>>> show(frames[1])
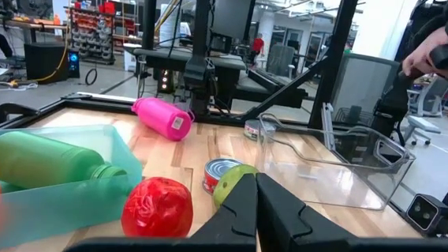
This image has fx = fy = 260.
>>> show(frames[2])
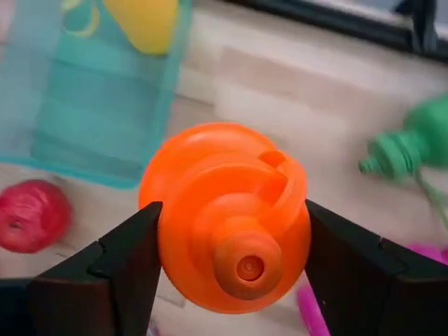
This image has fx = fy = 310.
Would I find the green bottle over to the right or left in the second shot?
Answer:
right
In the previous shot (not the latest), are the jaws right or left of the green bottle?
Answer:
right
